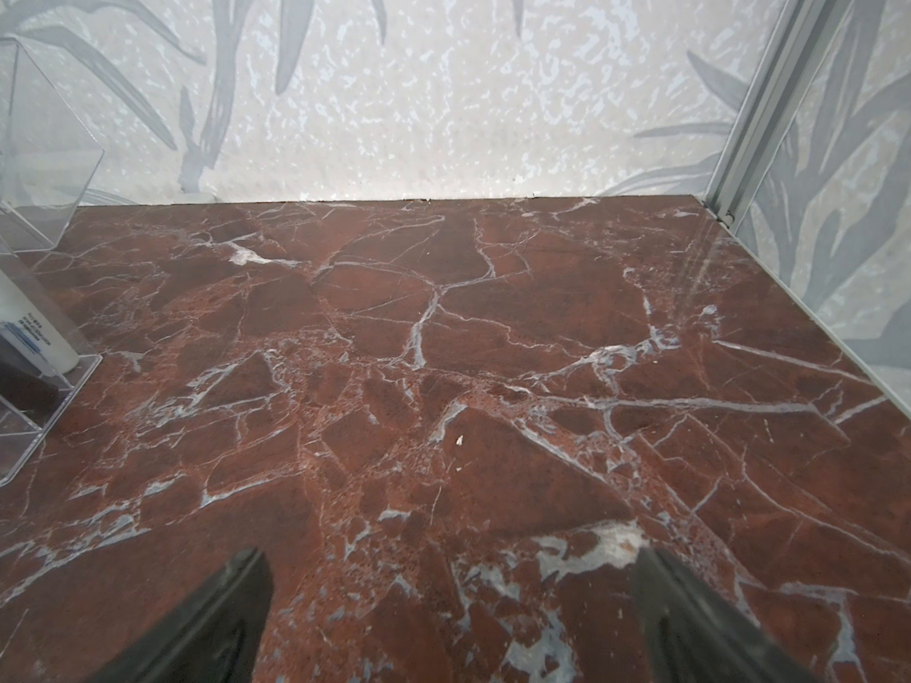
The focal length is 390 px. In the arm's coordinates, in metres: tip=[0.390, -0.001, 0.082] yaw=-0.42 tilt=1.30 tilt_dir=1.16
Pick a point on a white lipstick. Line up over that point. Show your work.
White lipstick: at (11, 317)
Where the gripper would land: (457, 646)
Offset right in the picture: about -0.245 m
Offset up in the picture: about 0.129 m
Picture right, in the arm's axes = (cos(yaw), sin(yaw)) = (cos(-0.42), sin(-0.42)) = (0.913, -0.408)
Picture up, in the arm's axes = (-sin(yaw), cos(yaw)) = (0.408, 0.913)
Move = offset right * picture right + offset up * picture up = -0.245 * (0.913, -0.408) + 0.129 * (0.408, 0.913) = (-0.171, 0.218) m
New position = tip + move = (0.390, -0.001) + (-0.171, 0.218) = (0.219, 0.217) m
Length of the move = sqrt((-0.171)^2 + 0.218^2) = 0.277 m
Already lined up (within 0.02 m)? 0.277 >= 0.02, so no
